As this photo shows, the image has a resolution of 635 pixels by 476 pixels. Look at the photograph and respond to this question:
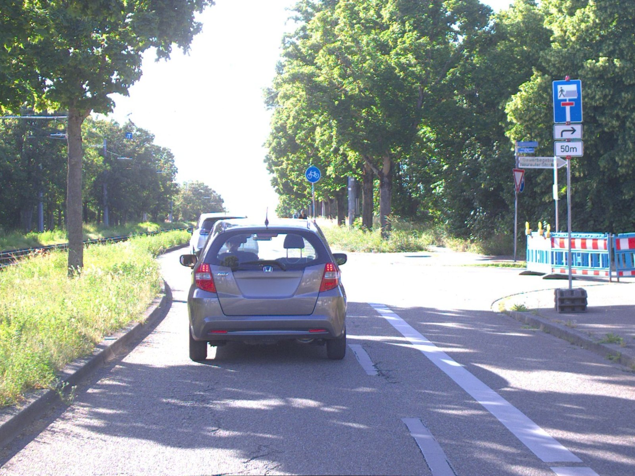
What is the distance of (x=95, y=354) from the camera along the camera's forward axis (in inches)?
534

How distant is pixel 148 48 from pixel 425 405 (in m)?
16.3

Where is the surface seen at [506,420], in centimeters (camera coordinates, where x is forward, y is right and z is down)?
(1050, 145, 140)

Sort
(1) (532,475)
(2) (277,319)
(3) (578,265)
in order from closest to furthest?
(1) (532,475)
(2) (277,319)
(3) (578,265)

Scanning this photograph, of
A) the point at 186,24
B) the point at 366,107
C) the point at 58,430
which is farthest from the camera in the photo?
the point at 366,107

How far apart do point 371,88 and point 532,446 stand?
1542 inches

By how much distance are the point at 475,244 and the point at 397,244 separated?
2985 mm

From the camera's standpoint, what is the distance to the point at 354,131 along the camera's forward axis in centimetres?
4838

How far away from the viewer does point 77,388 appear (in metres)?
11.0

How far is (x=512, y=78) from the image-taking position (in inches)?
1873

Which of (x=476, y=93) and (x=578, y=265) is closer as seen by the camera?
(x=578, y=265)

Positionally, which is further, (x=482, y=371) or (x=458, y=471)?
(x=482, y=371)

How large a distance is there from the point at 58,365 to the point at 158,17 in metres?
16.2

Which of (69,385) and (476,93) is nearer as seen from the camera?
(69,385)

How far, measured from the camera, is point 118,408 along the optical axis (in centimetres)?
1097

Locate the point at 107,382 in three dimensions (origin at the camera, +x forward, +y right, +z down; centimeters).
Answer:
(1268, -196, 135)

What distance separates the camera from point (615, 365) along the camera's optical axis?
14.8 meters

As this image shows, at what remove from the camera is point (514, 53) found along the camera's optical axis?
48.4 meters

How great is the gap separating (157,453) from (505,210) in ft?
139

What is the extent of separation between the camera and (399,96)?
165ft

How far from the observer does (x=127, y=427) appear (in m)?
10.00

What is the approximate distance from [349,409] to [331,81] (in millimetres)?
39729

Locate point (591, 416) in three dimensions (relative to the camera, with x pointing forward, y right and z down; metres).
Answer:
(10.89, 2.19, 1.42)
